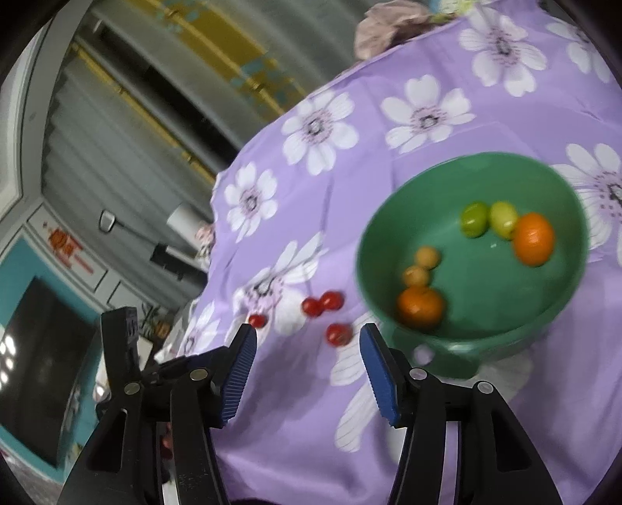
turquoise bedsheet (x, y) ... turquoise bedsheet not visible
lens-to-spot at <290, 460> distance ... 179 mm
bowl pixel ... <478, 333>
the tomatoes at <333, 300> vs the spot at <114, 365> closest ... the spot at <114, 365>
